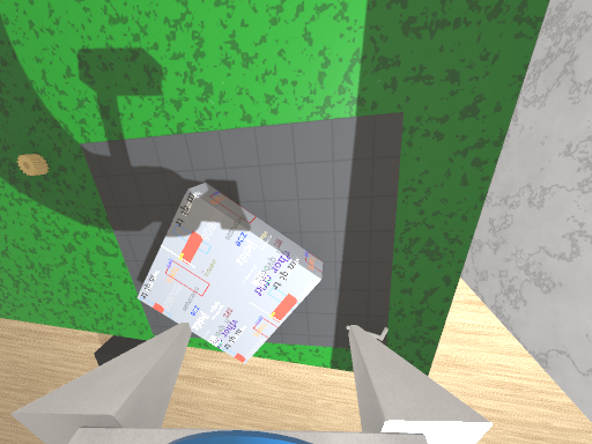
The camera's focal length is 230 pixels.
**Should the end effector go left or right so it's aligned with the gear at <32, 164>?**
left

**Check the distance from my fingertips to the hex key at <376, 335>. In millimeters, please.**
about 273 mm

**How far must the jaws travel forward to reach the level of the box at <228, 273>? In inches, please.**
about 5.6 in

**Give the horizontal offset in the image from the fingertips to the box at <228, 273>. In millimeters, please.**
left 72 mm

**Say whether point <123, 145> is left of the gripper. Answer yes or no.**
yes

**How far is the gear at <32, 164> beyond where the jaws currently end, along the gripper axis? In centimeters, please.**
about 22.1 cm

